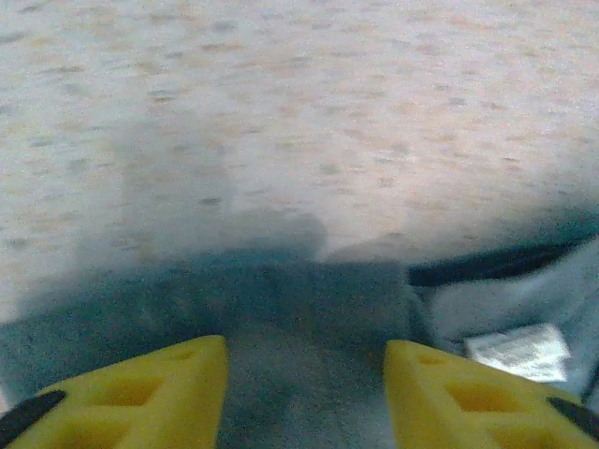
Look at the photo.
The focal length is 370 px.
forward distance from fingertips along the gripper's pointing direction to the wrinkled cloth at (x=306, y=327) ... 1.3cm
